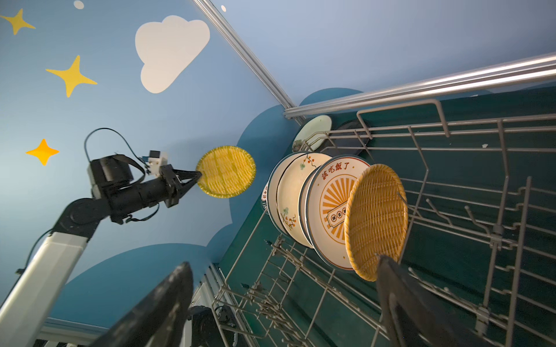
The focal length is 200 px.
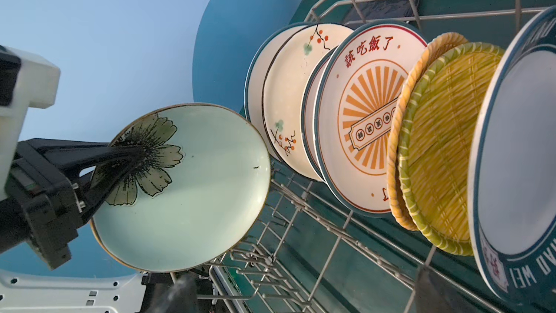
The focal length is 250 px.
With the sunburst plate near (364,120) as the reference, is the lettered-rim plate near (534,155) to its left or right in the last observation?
right
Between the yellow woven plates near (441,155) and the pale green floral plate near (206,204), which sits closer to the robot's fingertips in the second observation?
the yellow woven plates
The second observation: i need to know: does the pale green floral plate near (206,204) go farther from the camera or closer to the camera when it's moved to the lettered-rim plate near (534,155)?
closer
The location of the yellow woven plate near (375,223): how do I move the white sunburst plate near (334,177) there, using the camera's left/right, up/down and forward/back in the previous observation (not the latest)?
right 5.8 centimetres, down 7.0 centimetres, back 4.3 centimetres
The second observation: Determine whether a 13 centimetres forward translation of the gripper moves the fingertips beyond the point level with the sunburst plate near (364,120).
no
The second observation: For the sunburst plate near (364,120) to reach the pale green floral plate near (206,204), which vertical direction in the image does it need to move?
down
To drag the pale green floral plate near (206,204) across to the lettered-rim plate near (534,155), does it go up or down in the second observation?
up
